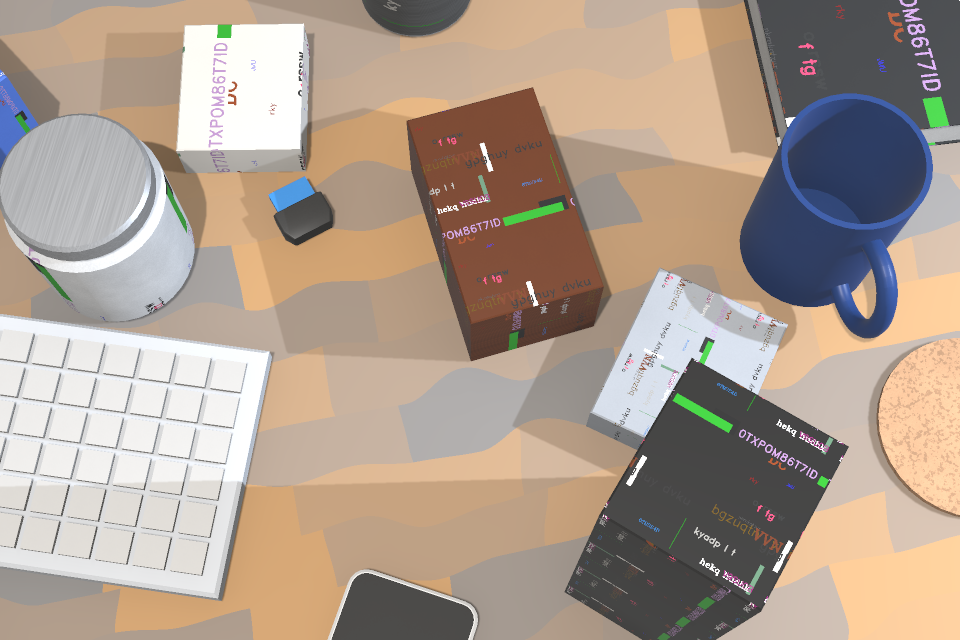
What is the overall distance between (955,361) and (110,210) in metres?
0.443

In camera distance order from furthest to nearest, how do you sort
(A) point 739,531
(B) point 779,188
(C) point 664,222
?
(C) point 664,222, (B) point 779,188, (A) point 739,531

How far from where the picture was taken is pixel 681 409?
1.624 feet

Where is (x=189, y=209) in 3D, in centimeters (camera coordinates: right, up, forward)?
(-16.2, 6.2, 74.0)

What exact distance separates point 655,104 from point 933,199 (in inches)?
6.47

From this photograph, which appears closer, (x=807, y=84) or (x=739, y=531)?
(x=739, y=531)

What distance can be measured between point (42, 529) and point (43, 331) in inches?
4.19

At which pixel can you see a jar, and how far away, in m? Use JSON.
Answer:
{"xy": [96, 217], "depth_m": 0.632}

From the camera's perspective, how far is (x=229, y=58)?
0.739 metres

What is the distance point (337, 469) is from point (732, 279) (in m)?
0.238

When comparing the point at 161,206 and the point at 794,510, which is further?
the point at 161,206

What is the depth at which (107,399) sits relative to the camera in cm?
68.5

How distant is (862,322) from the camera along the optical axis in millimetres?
671

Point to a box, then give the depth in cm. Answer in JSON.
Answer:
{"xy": [667, 347], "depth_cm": 68.4}

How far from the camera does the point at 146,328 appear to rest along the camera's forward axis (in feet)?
2.351

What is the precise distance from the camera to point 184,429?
680 mm

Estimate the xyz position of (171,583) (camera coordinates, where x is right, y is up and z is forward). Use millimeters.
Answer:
(-153, -130, 657)

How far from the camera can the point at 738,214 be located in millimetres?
741

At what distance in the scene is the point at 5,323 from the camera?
0.702 metres
